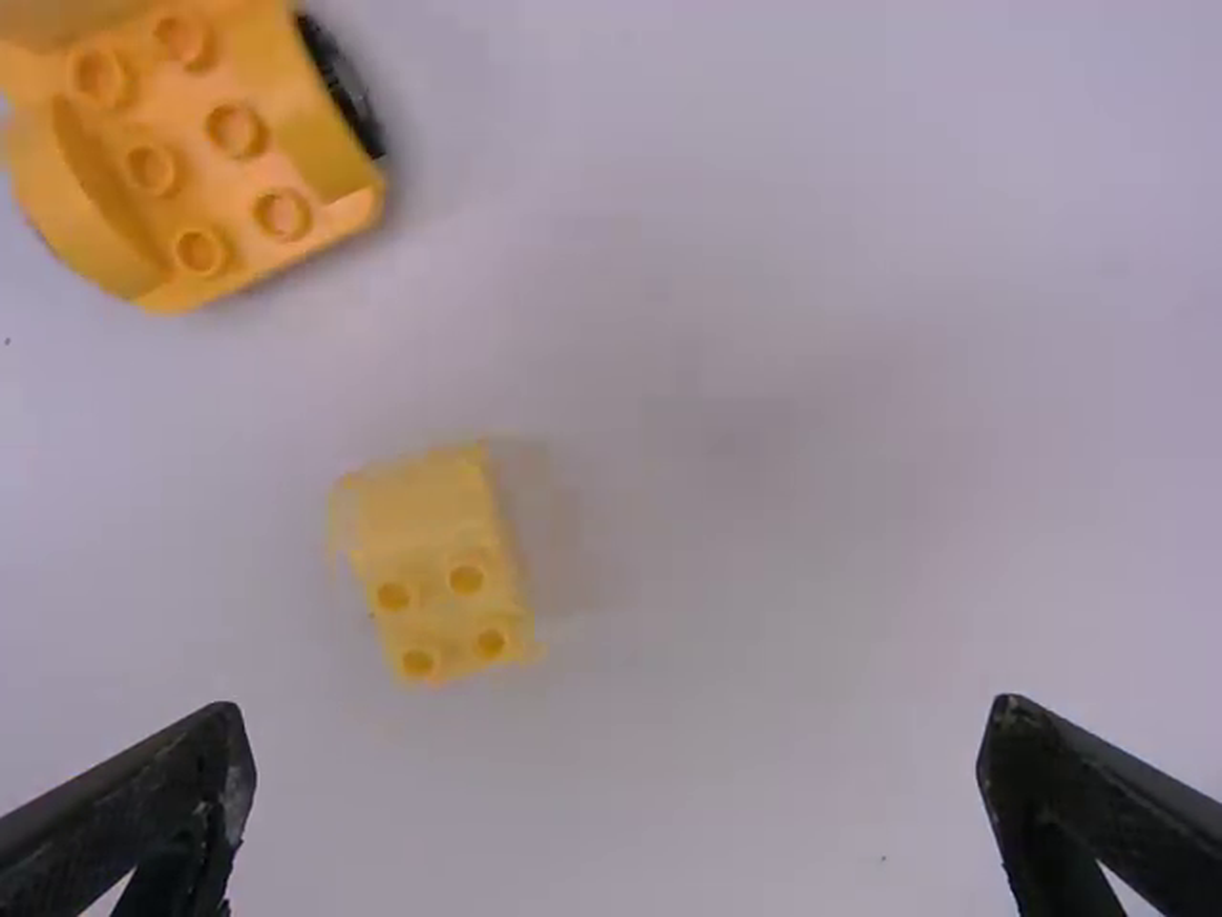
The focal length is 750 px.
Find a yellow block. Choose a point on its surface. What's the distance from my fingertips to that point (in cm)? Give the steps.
Where the fingertips would meet: at (618, 742), depth ≈ 9.5 cm
Yellow block: at (442, 575), depth ≈ 16.0 cm
Ahead = object depth - fingertip depth = 16.0 - 9.5 = 6.5 cm
Right of the fingertips ≈ -3.7 cm
Down from the fingertips ≈ -1.2 cm
Total distance = √(ahead² + right² + down²) = √(6.5² + (-3.7)² + (-1.2)²) = 7.6 cm
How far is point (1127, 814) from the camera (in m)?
0.07
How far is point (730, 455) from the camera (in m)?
0.18
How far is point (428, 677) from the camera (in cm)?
16.0
